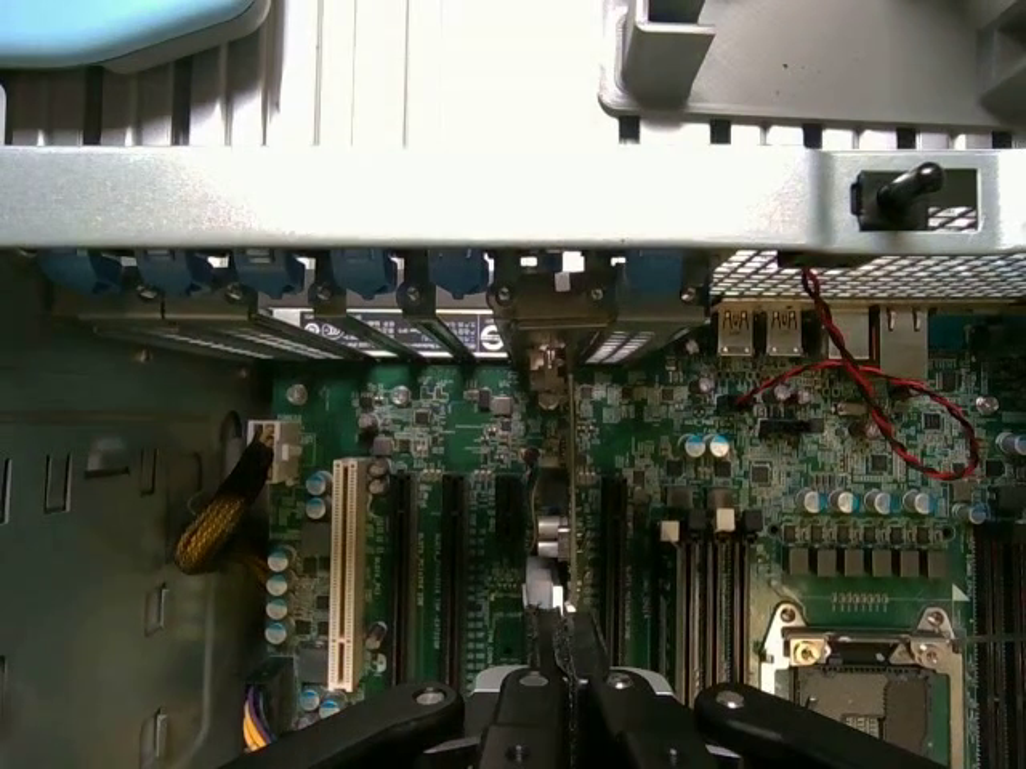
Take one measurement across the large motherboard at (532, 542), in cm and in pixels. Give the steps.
True size ≈ 28.5 cm
Edge pixels: (273, 542), (1012, 542)
Apparent size = 1012 − 273 = 739 px
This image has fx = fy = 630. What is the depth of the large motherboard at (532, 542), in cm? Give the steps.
Distance from the camera = focal length × true size ÷ apparent size = 630 × 28.5 ÷ 739 = 24.3 cm
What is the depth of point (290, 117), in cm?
27.6
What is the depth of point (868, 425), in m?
0.24
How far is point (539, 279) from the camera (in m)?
0.14
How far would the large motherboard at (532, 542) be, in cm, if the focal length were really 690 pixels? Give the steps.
Distance from the camera = focal length × true size ÷ apparent size = 690 × 28.5 ÷ 739 = 26.6 cm
